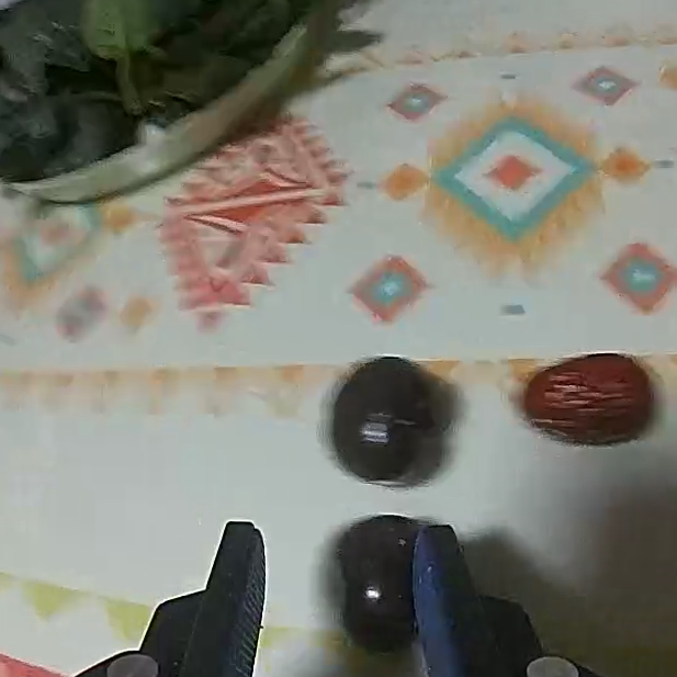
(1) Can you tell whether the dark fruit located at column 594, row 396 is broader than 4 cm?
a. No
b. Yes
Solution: a. No
